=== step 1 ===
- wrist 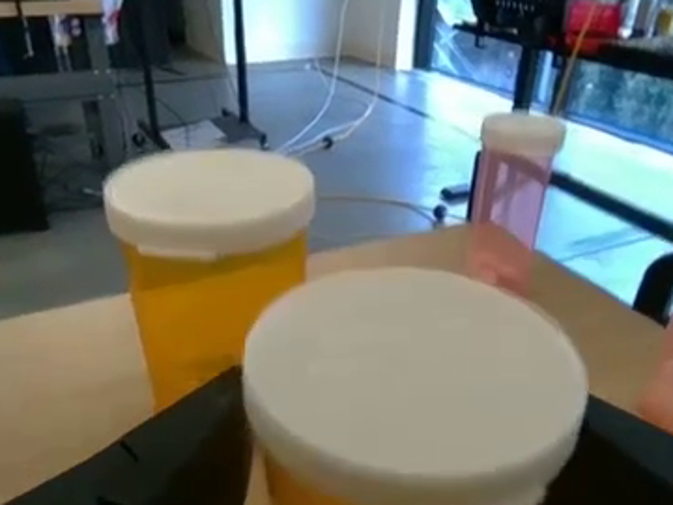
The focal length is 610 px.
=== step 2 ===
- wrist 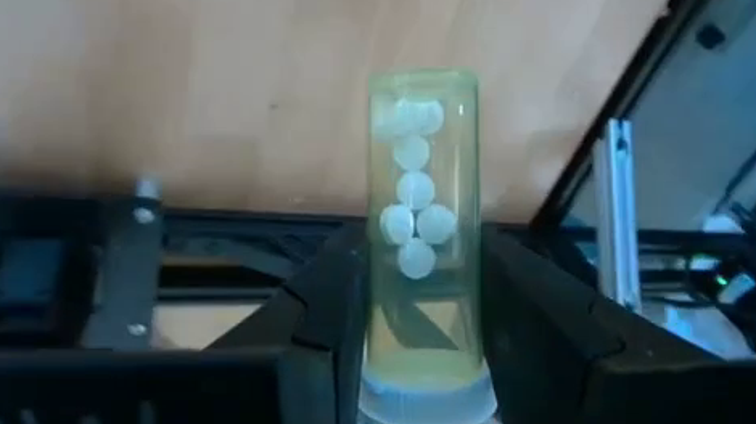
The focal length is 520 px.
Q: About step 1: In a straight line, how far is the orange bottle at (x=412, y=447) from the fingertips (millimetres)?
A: 41mm
